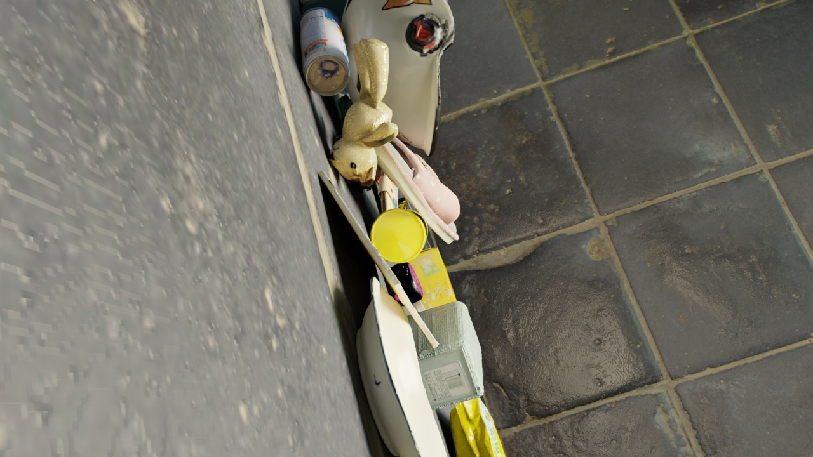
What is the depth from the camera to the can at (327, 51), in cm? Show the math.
Edges: (316, 7), (329, 96)
Physical span parallel to the image plane ≈ 10.8 cm
Apparent span = √((329 - 316)² + (96 - 7)²) = 90 px
Focal length ≈ 580 px
Depth = focal length · physical span / apparent span = 580 · 10.8 / 90 = 69.6 cm
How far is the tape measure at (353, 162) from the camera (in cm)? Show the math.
Edges: (331, 148), (376, 173)
Physical span parallel to the image plane ≈ 6.5 cm
Apparent span = √((376 - 331)² + (173 - 148)²) = 51 px
Depth = focal length · physical span / apparent span = 580 · 6.5 / 51 = 73.9 cm
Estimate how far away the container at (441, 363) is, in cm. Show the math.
Edges: (435, 307), (462, 401)
Physical span parallel to the image plane ≈ 12.3 cm
Apparent span = √((462 - 435)² + (401 - 307)²) = 98 px
Depth = focal length · physical span / apparent span = 580 · 12.3 / 98 = 72.8 cm
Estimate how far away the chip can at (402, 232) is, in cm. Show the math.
Edges: (370, 235), (427, 235)
Physical span parallel to the image plane ≈ 8.4 cm
Apparent span = 427 - 370 = 57 px
Depth = focal length · physical span / apparent span = 580 · 8.4 / 57 = 85.5 cm
